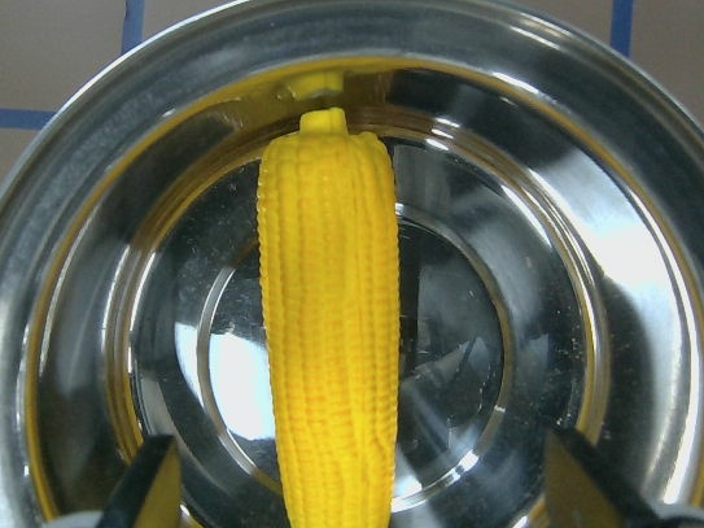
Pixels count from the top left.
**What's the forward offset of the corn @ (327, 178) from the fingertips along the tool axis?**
50 mm

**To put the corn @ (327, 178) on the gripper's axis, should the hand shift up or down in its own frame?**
up

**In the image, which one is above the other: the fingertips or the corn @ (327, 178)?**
the corn @ (327, 178)

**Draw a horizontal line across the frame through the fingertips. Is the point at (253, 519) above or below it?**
below

